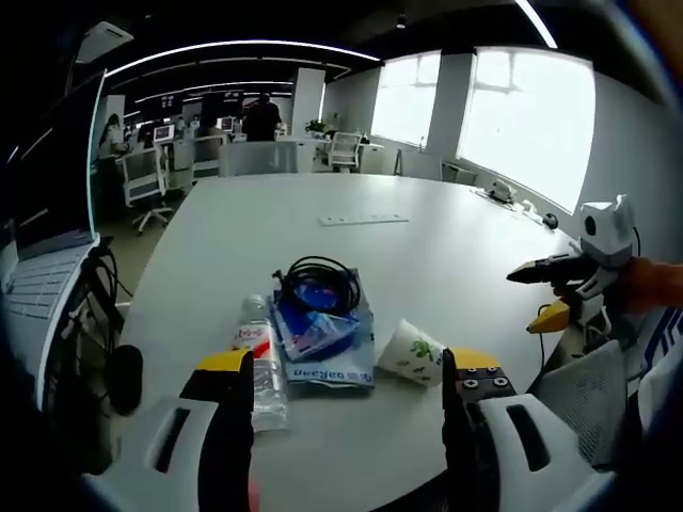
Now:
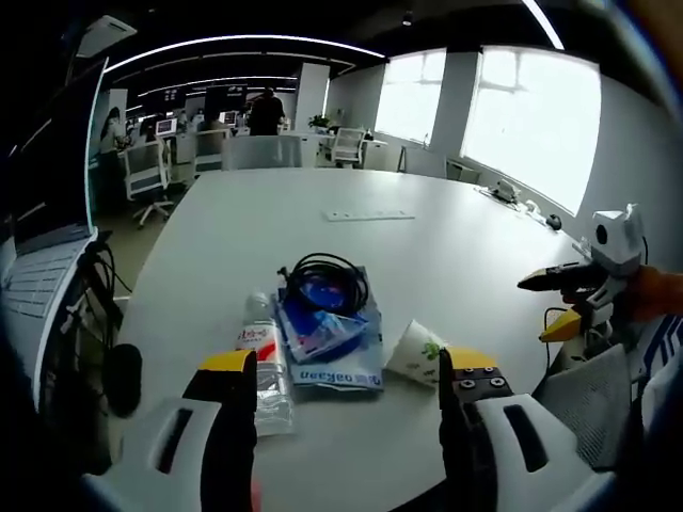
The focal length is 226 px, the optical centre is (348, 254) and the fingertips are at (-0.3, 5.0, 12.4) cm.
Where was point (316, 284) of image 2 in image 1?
[310, 286]
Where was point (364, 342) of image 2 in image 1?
[356, 341]
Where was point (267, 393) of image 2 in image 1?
[261, 389]
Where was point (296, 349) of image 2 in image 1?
[290, 348]
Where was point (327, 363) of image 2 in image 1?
[320, 361]
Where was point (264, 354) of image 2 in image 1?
[258, 352]
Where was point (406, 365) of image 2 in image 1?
[396, 362]
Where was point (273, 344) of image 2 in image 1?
[268, 342]
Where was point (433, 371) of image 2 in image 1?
[423, 368]
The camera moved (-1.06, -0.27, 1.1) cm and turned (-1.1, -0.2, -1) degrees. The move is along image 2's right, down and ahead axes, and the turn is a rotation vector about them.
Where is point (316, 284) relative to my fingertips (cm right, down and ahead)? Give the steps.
Match in image 1: (310, 286)
Lens distortion: small
Without the rotation = (310, 286) rotated by (1.1, 0.2, 1) degrees = (310, 281)
Shift in x = 310 − 316 = -6 px, too small to triangulate
Depth ≈ 34.2 cm
Right of the camera = (x − centre x) × depth / focal length = (316 − 348) × 34.2 / 226 = -4.8 cm
Down from the camera = (y − centre y) × depth / focal length = (284 − 254) × 34.2 / 226 = 4.5 cm
Offset = (right, down, depth) − fingertips = (-4.8, 4.5, 34.2) − (-0.3, 5.0, 12.4) = (-4.5, -0.5, 21.8) cm
If I closed now, would that point be between the fingertips? no
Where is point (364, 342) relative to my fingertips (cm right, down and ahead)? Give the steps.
Match in image 1: (356, 341)
Lens distortion: small
Without the rotation = (356, 341) rotated by (1.1, 0.2, 1) degrees = (355, 336)
Shift in x = 355 − 364 = -9 px, too small to triangulate
Depth ≈ 27.9 cm
Right of the camera ≈ 2.1 cm
Down from the camera ≈ 11.5 cm
Offset = (right, down, depth) − fingertips = (2.1, 11.5, 27.9) − (-0.3, 5.0, 12.4) = (2.4, 6.5, 15.5) cm
If I closed now, would that point be between the fingertips? no
